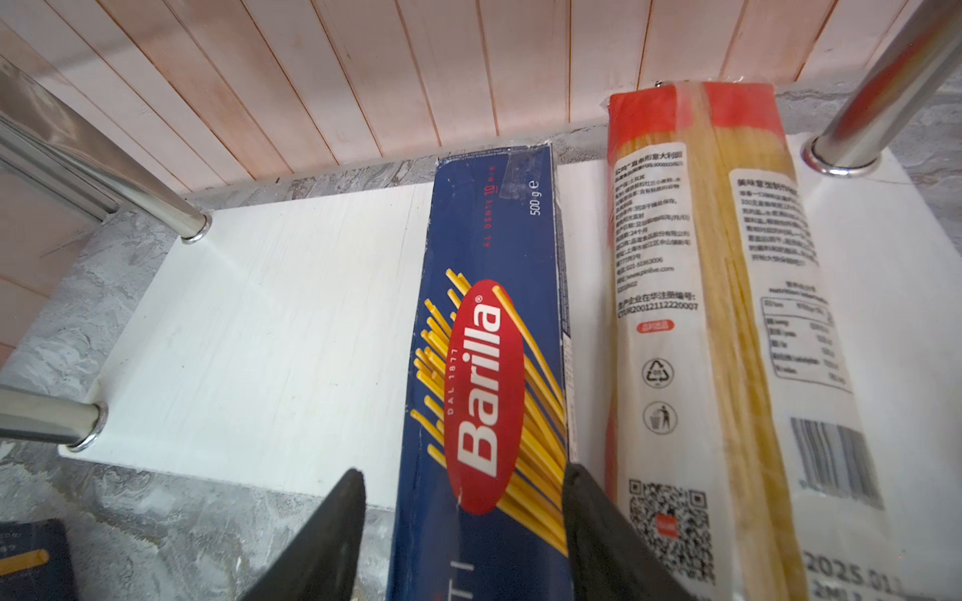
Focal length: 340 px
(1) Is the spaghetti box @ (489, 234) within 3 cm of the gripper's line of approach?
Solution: No
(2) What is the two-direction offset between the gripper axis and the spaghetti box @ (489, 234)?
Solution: 1.7 cm right and 3.7 cm up
